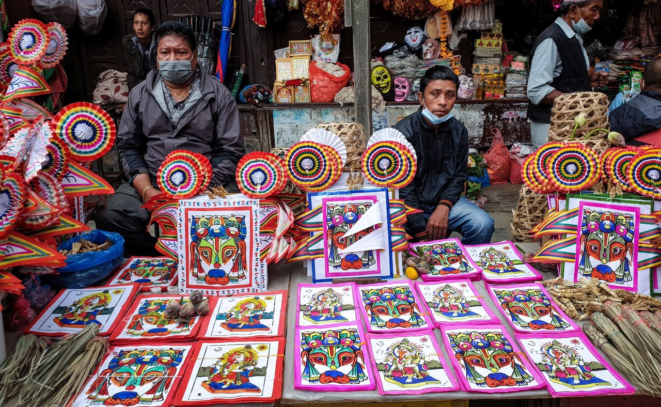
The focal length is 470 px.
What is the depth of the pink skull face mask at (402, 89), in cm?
572.7
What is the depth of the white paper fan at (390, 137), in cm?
236.9
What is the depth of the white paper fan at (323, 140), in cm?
231.8
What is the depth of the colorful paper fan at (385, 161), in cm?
233.0
